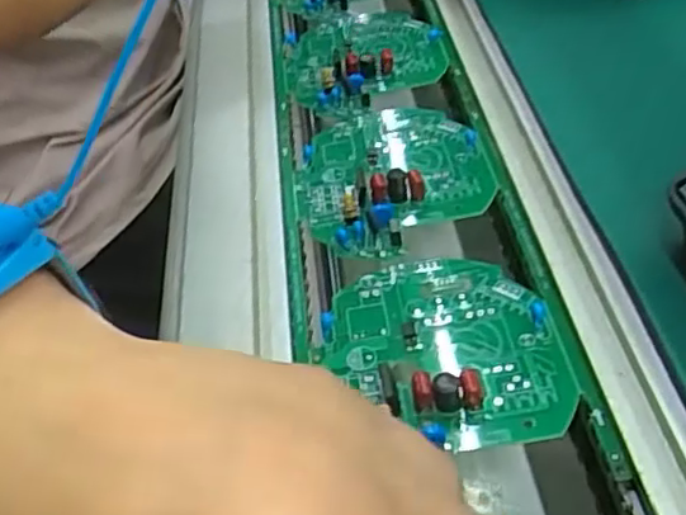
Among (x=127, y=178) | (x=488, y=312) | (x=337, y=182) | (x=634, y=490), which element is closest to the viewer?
(x=634, y=490)

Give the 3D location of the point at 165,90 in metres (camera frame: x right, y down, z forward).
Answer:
(-0.151, -0.141, 0.653)

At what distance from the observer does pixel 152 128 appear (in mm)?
638

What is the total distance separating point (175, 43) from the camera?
0.687 meters

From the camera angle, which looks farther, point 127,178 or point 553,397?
point 127,178

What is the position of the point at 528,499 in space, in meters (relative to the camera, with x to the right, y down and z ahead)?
(0.086, 0.113, 0.366)

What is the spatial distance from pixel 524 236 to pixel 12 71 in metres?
0.432

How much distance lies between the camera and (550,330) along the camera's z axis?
0.865 feet

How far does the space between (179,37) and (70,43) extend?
0.142 metres

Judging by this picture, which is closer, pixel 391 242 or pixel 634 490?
pixel 634 490

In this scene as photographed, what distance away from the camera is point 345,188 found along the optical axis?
13.19 inches

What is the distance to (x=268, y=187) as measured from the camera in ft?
1.395

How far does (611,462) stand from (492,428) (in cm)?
3.5

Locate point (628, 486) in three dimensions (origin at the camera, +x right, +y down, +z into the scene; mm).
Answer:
(81, 65, 224)

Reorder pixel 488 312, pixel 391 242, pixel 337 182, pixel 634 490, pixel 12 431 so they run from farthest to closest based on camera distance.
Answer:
1. pixel 337 182
2. pixel 391 242
3. pixel 488 312
4. pixel 634 490
5. pixel 12 431

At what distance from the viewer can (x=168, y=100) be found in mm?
656

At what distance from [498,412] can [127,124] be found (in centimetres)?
46.9

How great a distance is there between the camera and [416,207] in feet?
1.046

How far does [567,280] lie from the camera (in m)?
0.274

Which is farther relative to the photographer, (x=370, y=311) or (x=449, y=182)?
(x=449, y=182)

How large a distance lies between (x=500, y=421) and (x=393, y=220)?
96mm

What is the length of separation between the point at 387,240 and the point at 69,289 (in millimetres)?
142

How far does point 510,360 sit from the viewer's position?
0.261 meters
